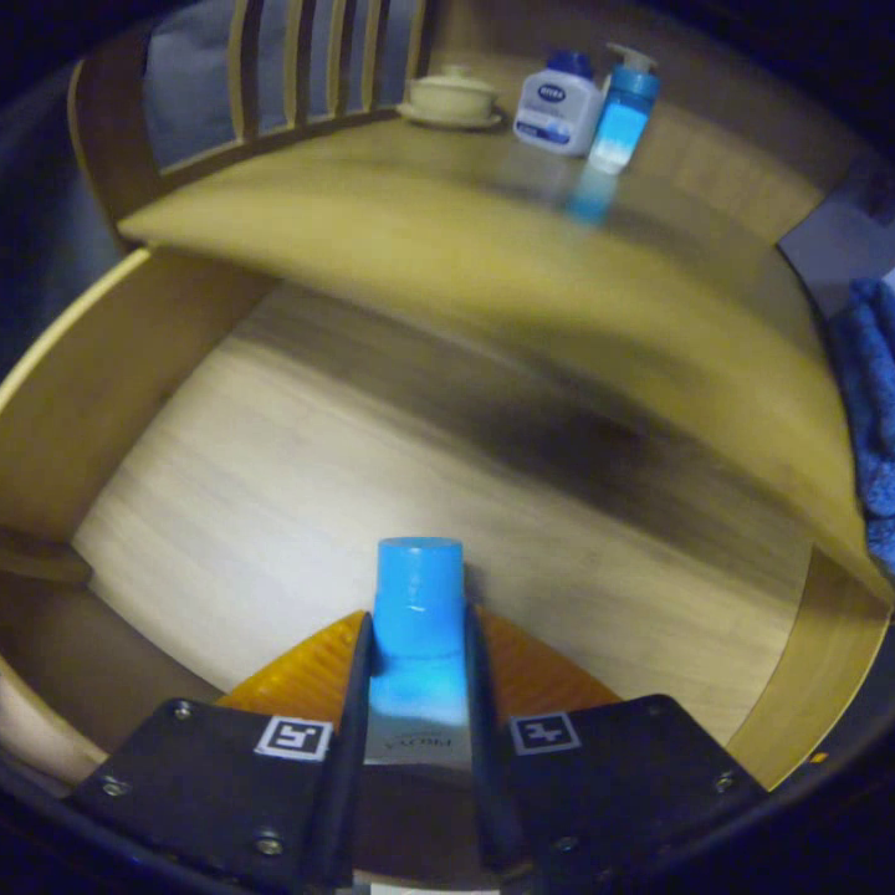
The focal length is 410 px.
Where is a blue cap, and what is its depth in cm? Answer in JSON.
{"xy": [419, 607], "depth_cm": 13.8}
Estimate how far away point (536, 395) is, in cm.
23.3
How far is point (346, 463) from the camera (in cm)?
21.6
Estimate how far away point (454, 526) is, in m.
0.206
